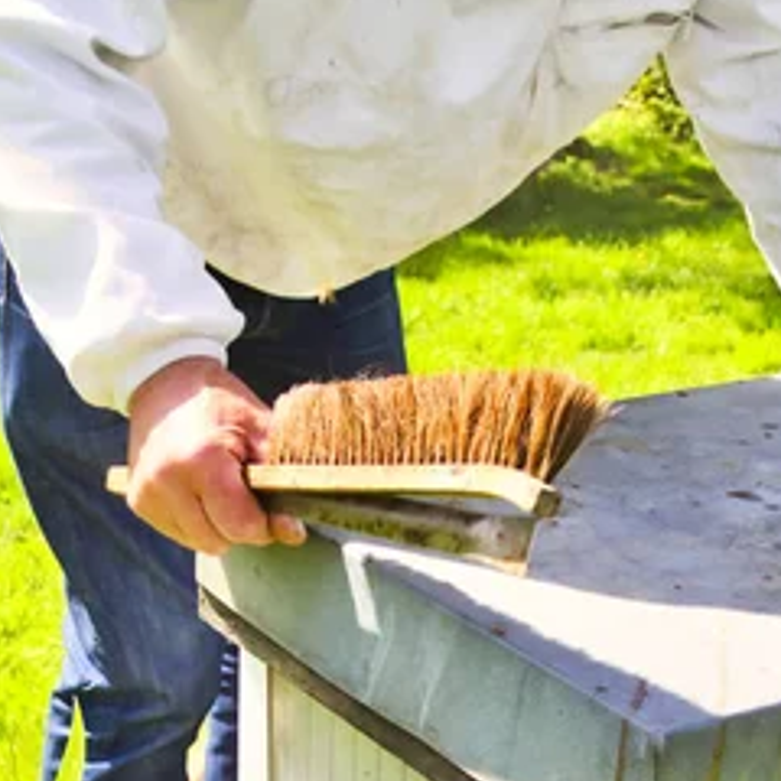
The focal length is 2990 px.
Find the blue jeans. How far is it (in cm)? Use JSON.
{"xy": [154, 593], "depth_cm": 253.2}
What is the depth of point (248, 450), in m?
1.947
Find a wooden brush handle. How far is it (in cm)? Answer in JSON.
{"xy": [395, 483], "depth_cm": 180.3}
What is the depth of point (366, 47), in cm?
227.3
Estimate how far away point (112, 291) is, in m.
2.001
